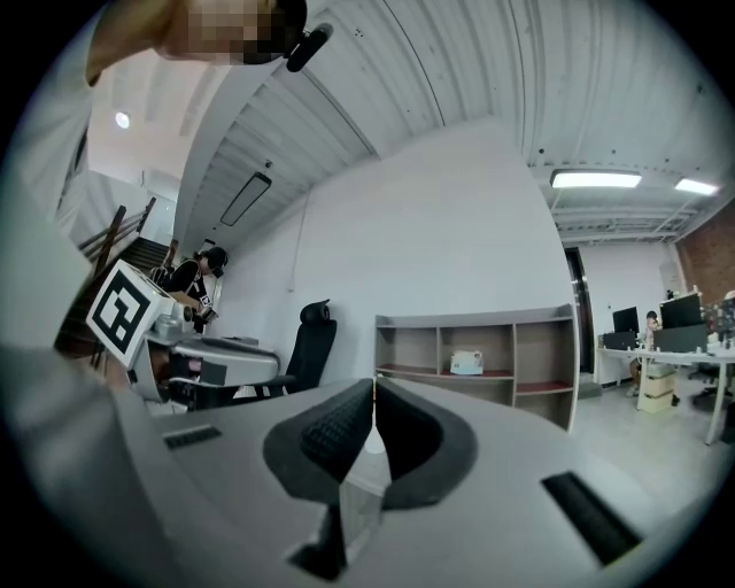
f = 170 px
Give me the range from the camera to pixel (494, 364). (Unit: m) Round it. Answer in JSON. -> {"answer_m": 0.66}
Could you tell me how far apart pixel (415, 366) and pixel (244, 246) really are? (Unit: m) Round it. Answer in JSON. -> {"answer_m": 3.55}
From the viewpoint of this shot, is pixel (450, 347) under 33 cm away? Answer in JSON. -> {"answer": false}
